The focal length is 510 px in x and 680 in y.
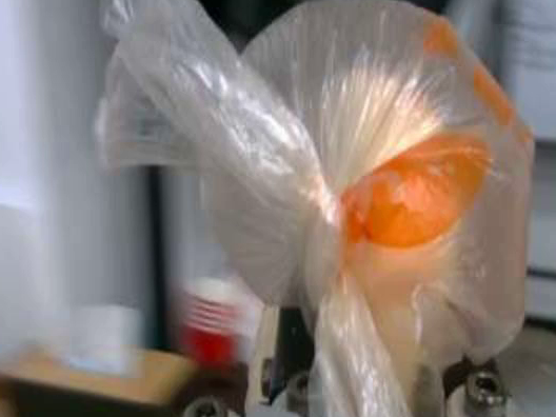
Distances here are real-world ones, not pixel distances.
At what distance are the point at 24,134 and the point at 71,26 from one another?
156 millimetres

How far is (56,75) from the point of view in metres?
0.817

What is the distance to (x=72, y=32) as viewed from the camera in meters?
0.842

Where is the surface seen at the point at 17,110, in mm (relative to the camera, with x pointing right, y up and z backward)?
(-361, 102, -752)

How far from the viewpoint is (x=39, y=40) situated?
78.0 centimetres

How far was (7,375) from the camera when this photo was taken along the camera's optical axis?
0.669 meters

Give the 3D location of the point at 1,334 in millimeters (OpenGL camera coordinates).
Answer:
(-389, -135, -749)

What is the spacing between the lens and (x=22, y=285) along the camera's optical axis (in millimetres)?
780

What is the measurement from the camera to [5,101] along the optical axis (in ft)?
2.411

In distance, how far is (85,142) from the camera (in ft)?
2.892

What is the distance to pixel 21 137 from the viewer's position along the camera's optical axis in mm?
764

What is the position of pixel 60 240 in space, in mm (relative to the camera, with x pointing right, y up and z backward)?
(-345, -40, -847)

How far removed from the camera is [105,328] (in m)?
0.711
